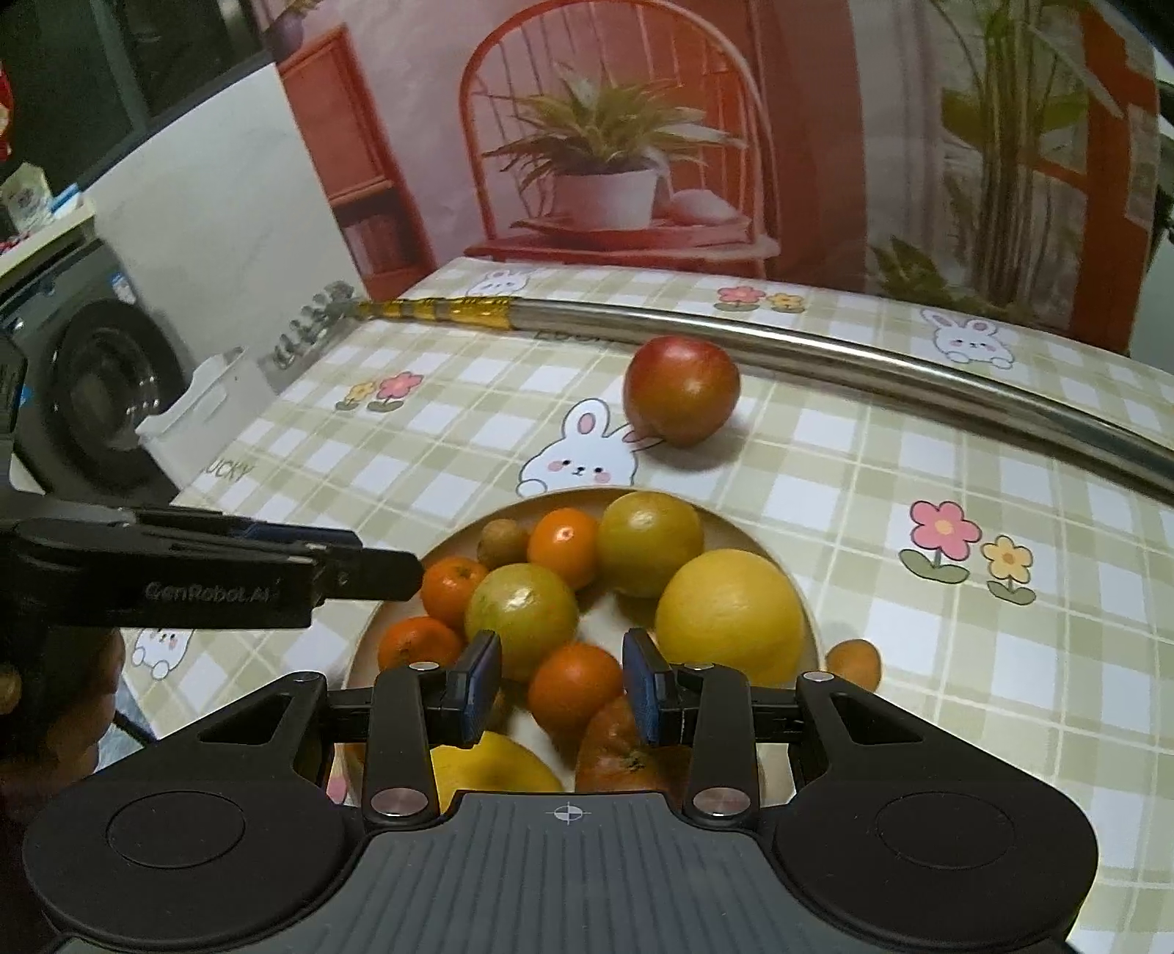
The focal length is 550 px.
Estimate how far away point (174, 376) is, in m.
1.198
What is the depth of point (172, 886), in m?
0.034
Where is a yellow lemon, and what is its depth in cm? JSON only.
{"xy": [731, 610], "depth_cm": 17.9}
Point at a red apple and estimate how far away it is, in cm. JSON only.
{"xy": [682, 385], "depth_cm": 28.2}
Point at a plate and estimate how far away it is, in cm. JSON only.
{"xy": [609, 614], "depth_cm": 24.5}
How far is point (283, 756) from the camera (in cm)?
6.1
